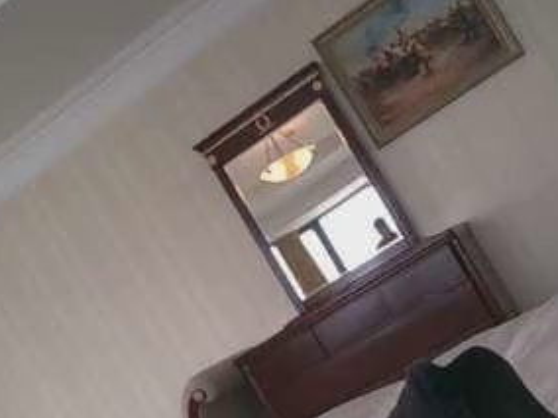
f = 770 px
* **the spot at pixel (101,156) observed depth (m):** 4.13
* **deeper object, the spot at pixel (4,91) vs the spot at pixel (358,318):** spot at pixel (4,91)
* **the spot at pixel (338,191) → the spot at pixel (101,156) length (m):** 1.27
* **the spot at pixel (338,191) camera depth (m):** 3.69
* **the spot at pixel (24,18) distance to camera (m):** 3.29
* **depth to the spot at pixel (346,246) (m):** 3.68
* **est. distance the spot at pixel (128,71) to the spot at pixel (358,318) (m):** 1.76
